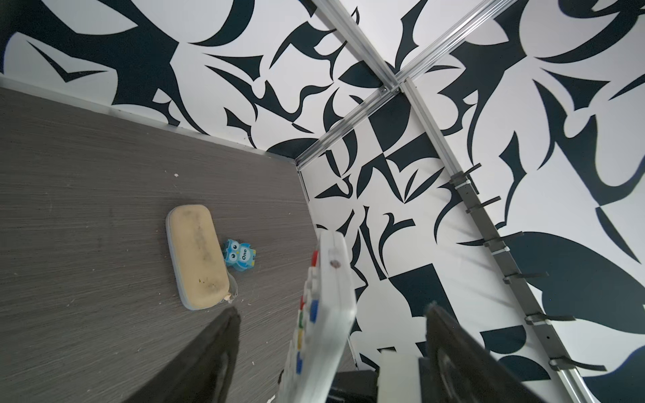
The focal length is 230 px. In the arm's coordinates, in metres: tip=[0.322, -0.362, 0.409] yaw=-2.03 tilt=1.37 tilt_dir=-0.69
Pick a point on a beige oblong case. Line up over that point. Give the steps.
Beige oblong case: pixel (197, 256)
Spot straight below the gripper: (328, 323)
Error right in the image ≈ 0.035 m (measured in the arm's xy plane; from this camera angle, the point appears left of the landing spot)
Error up in the image ≈ 0.182 m
Image right, in the arm's axes = (cos(yaw), sin(yaw)) = (cos(-2.03), sin(-2.03)) = (-0.443, -0.896)
Image up, in the arm's axes = (-sin(yaw), cos(yaw)) = (0.896, -0.443)
Move = error right × image right + error up × image up = 0.035 × (-0.443, -0.896) + 0.182 × (0.896, -0.443) = (0.148, -0.112) m
New position = tip + move = (0.322, -0.362) + (0.148, -0.112) = (0.470, -0.474) m
Length of the move = √(0.148² + (-0.112)²) = 0.186 m
Already lined up (within 0.02 m)? 0.186 ≥ 0.02, so no
